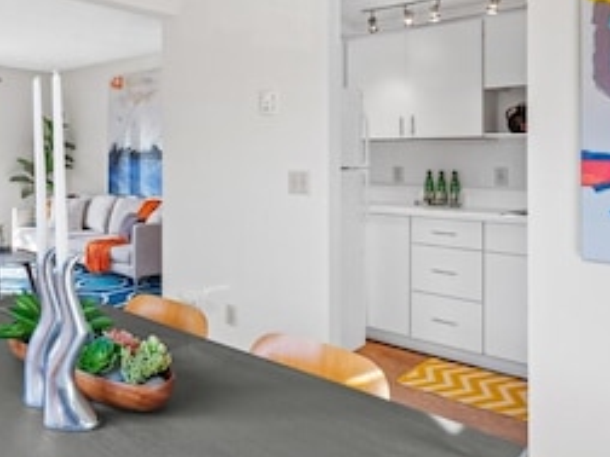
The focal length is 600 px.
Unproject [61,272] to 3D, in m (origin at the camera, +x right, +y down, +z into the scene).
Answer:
(-0.48, 0.09, 1.11)

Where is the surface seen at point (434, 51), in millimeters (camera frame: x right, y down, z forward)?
(787, -1196, 4262)

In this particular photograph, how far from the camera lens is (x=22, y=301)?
4.69 ft

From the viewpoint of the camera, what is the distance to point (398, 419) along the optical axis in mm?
1335

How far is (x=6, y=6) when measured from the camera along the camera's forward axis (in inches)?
160

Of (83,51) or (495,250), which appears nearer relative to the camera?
(495,250)

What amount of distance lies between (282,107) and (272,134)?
5.8 inches

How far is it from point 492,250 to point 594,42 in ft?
5.36

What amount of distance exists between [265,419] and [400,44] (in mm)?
3619

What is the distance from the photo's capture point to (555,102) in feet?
8.14

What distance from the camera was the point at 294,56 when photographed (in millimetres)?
3015

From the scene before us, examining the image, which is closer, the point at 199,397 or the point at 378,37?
the point at 199,397

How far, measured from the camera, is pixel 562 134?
2483 millimetres

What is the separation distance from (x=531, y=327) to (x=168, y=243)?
192cm

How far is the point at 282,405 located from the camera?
1322 millimetres

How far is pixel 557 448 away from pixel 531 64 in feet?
4.62

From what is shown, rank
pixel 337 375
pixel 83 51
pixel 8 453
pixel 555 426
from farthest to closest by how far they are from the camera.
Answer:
pixel 83 51 > pixel 555 426 > pixel 337 375 > pixel 8 453

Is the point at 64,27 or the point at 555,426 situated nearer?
the point at 555,426

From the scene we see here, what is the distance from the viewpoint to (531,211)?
102 inches

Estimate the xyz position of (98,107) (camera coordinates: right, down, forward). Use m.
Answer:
(-2.63, -1.54, 7.10)

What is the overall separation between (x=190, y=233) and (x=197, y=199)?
0.69 feet

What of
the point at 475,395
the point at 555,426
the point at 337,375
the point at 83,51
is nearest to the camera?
the point at 337,375

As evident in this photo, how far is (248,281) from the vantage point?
3.29 m
